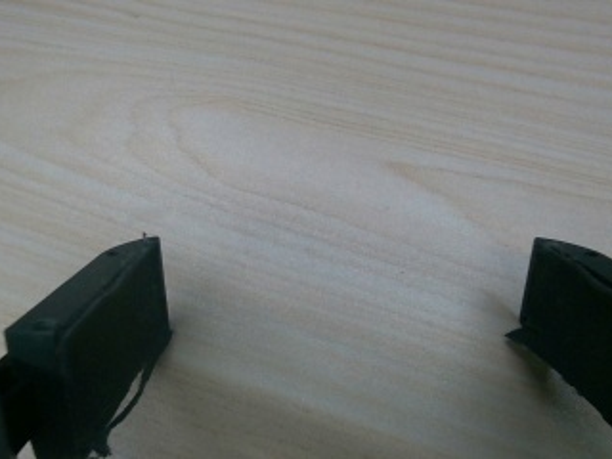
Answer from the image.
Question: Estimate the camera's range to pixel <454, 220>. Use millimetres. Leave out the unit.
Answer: 113

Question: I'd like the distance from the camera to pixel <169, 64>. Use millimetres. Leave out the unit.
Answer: 143

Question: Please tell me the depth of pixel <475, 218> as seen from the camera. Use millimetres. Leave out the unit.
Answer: 113

